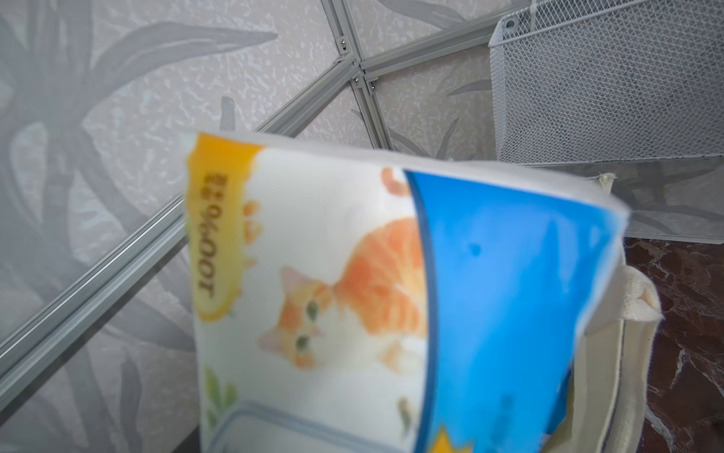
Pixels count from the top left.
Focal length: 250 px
For my depth test, please say which of the surface at (355,75) and the surface at (172,213) is the farther object.
A: the surface at (172,213) B: the surface at (355,75)
Answer:
B
The surface at (112,437) or the surface at (78,328): which one is farther away from the camera?
A: the surface at (112,437) B: the surface at (78,328)
Answer:
A
How far is the surface at (78,328) from the surface at (355,75)?
A: 51.9 centimetres B: 97.0 centimetres
Answer:
A
The surface at (65,249) is how far from the camera?
A: 35.9 centimetres B: 23.6 centimetres
Answer:
B
Can you tell me whether the surface at (110,20) or the surface at (255,92) is closer to the camera?
A: the surface at (255,92) B: the surface at (110,20)
Answer:
B
How far off is the surface at (110,20) from the surface at (255,92)?
A: 15.5 centimetres B: 7.4 centimetres
Answer:
A
If you measured straight from the surface at (65,249) to the surface at (112,437) with a ruler, what would you get?
A: 7.0 centimetres B: 19.7 centimetres C: 11.8 centimetres
Answer:
B
